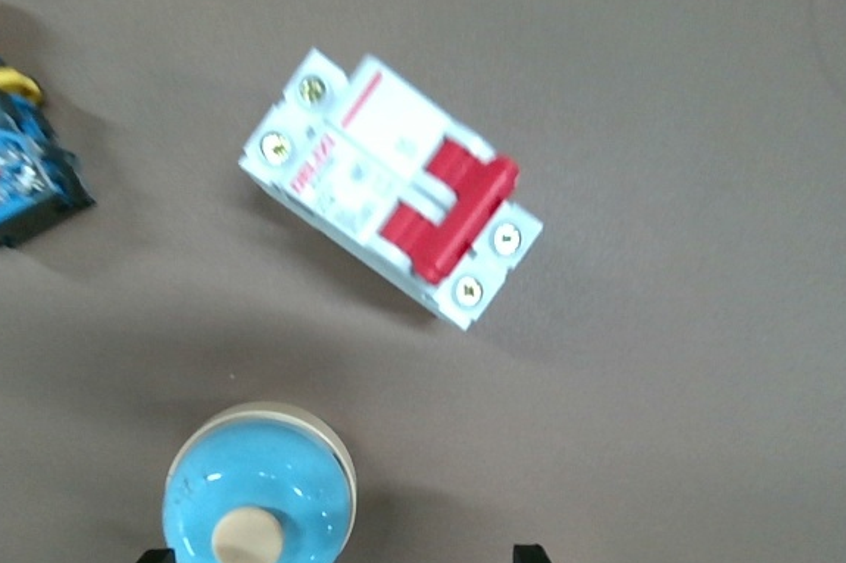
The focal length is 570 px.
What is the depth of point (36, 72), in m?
0.178
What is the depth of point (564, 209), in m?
0.194
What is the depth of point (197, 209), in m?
0.186
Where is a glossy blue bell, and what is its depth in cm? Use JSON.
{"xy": [258, 503], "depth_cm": 16.3}
